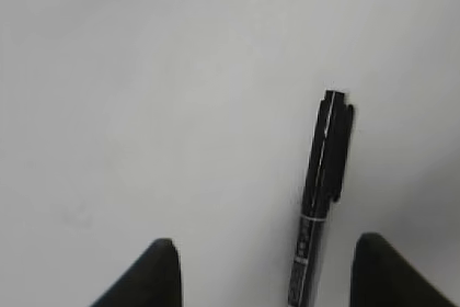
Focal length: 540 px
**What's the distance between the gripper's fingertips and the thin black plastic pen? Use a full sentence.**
Right now, the thin black plastic pen is 0.089 m from the gripper tips.

